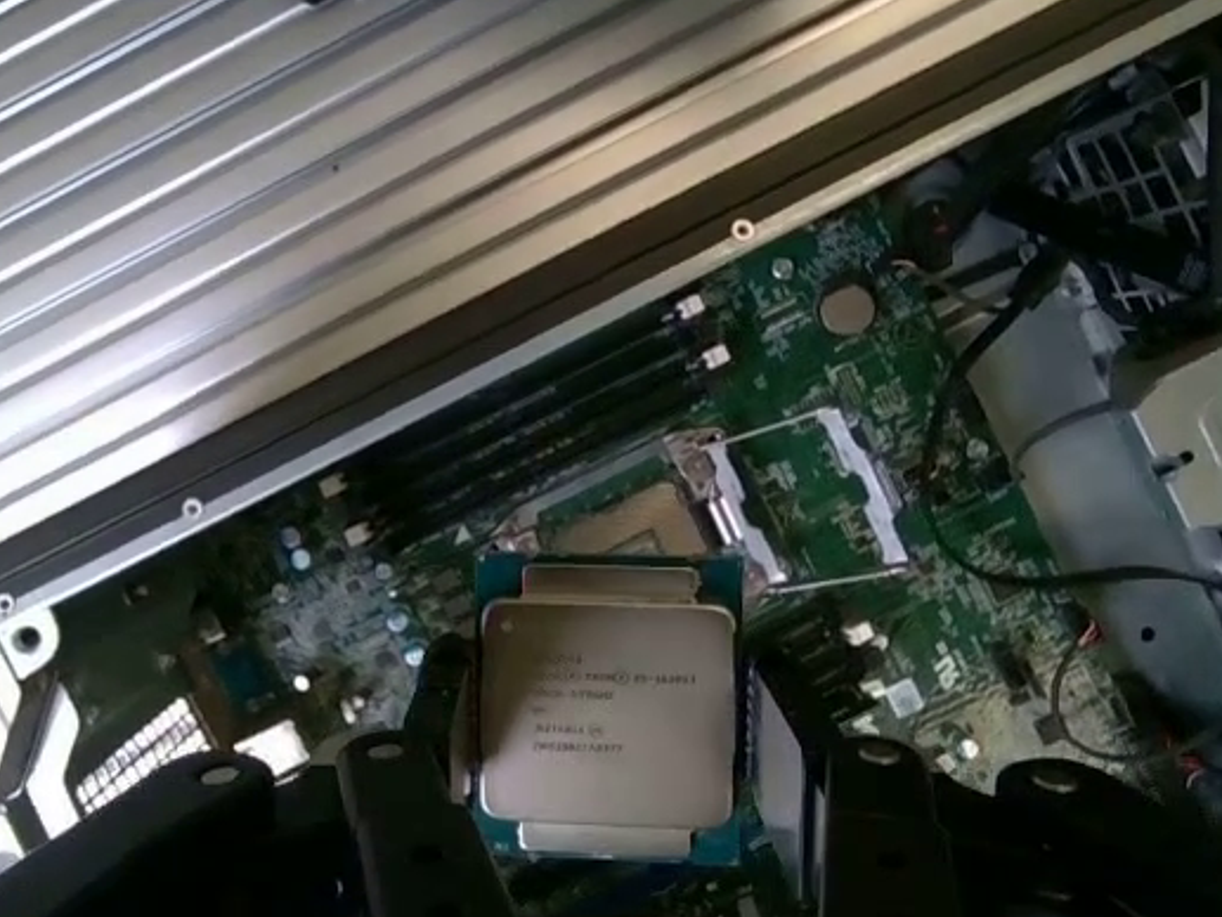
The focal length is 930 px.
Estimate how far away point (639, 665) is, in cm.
14.1
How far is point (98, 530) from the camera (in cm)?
21.0
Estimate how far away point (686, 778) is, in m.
0.138
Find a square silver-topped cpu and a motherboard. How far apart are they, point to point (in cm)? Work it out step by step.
Square silver-topped cpu: at (608, 698), depth ≈ 14.0 cm
Motherboard: at (743, 419), depth ≈ 35.4 cm
Difference in the image plane ≈ 7.8 cm
Depth difference = 35.4 - 14.0 = 21.4 cm
Distance = √(difference in the image plane² + depth difference²) = √(7.8² + 21.4²) = 22.8 cm
